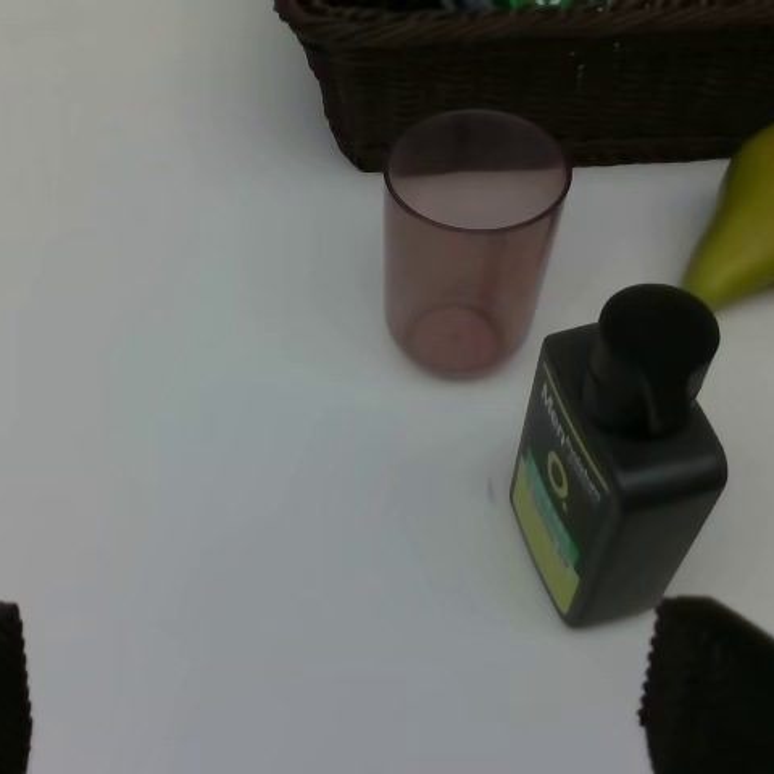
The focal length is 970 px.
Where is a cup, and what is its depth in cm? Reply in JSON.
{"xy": [476, 242], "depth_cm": 33.7}
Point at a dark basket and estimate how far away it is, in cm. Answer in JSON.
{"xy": [561, 83], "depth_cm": 42.8}
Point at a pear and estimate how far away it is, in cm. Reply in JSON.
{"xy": [763, 212], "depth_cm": 39.9}
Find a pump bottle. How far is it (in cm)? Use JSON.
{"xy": [618, 468], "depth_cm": 26.9}
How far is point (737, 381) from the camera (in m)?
0.41
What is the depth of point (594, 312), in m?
0.43
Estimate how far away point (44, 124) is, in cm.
50.3
